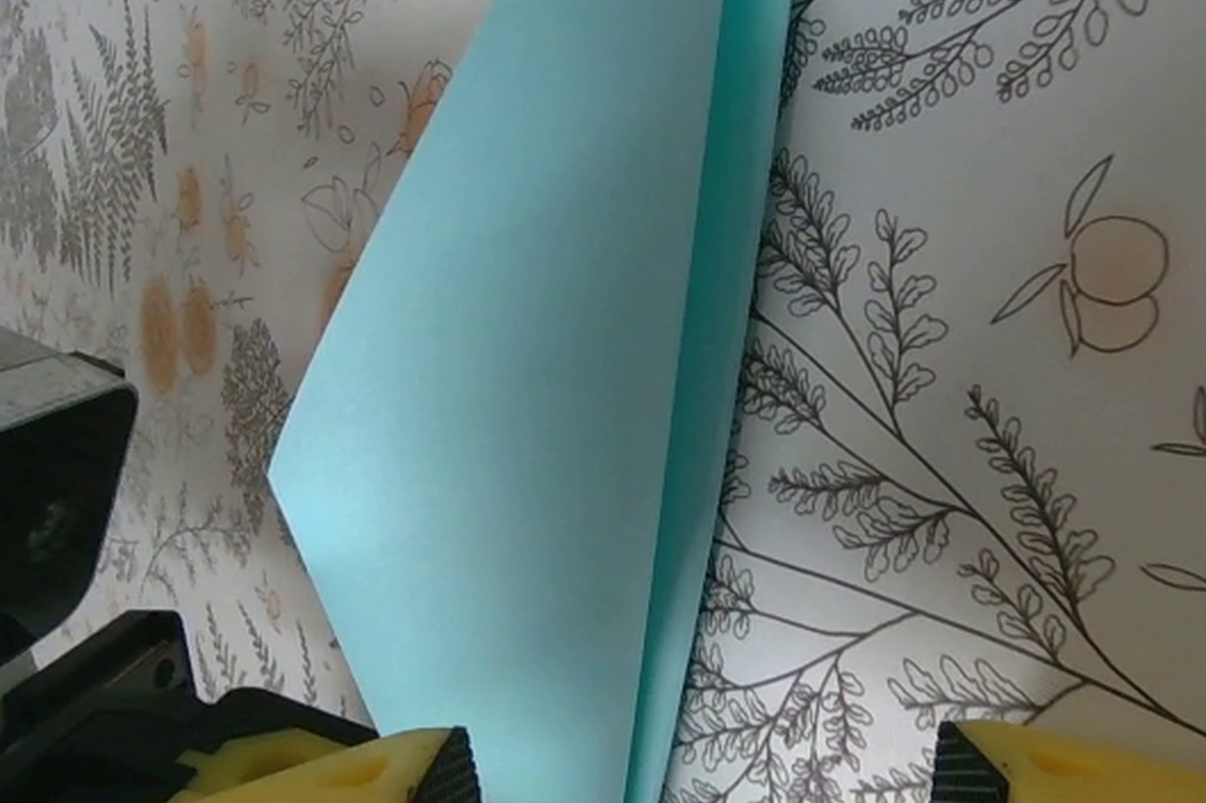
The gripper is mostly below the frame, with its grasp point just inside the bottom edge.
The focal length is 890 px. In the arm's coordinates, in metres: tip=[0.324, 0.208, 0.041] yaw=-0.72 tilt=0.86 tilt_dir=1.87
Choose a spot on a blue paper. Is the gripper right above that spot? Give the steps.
Blue paper: pixel (449, 371)
Going straight down, the gripper lands at: (857, 699)
Error right in the picture ≈ -0.037 m
Error up in the picture ≈ 0.042 m
Picture right, in the arm's axes = (cos(yaw), sin(yaw)) = (cos(-0.72), sin(-0.72)) = (0.752, -0.659)
Picture up, in the arm's axes = (-sin(yaw), cos(yaw)) = (0.659, 0.752)
Move = error right × picture right + error up × picture up = -0.037 × (0.752, -0.659) + 0.042 × (0.659, 0.752) = (0.000, 0.056) m
Target = tip + move = (0.324, 0.208) + (0.000, 0.056) = (0.324, 0.264) m
Distance to move = √(0.000² + 0.056²) = 0.056 m
Lined up (within 0.02 m)? 0.056 ≥ 0.02, so no
